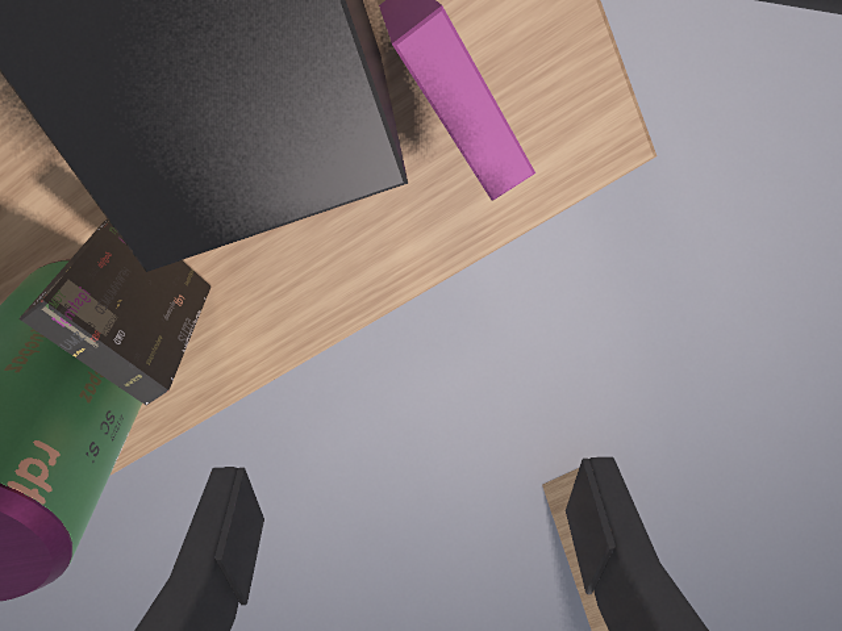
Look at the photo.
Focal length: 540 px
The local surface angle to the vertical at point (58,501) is 0°.
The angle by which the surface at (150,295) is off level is 90°.
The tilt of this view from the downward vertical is 36°.
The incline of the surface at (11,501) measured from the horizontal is 45°.
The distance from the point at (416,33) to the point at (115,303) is 14.4cm.
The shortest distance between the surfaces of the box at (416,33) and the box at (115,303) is 13.3cm.
